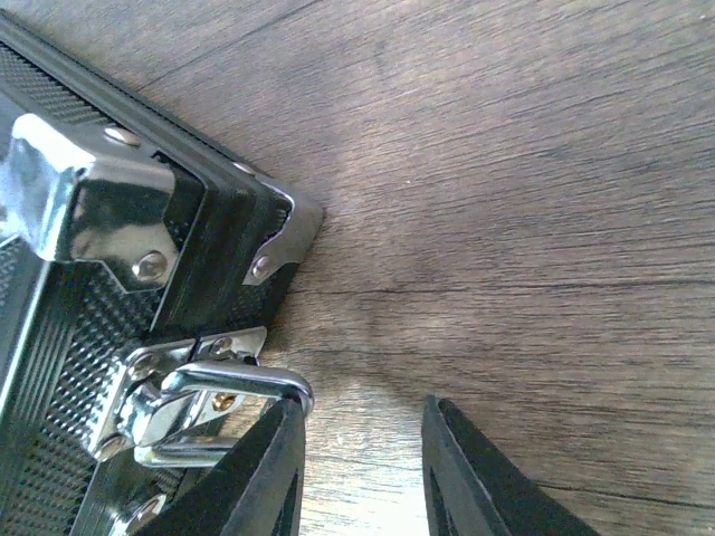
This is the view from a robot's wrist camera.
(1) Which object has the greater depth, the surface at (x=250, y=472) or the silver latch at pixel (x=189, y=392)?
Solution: silver latch at pixel (x=189, y=392)
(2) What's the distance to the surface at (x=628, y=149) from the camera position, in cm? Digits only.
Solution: 8
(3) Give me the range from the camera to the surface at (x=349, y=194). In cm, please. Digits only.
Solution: 11
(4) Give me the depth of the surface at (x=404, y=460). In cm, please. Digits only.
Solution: 10
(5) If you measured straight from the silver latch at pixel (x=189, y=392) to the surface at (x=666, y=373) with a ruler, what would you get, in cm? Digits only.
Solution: 9
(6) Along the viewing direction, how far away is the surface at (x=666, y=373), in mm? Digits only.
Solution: 78
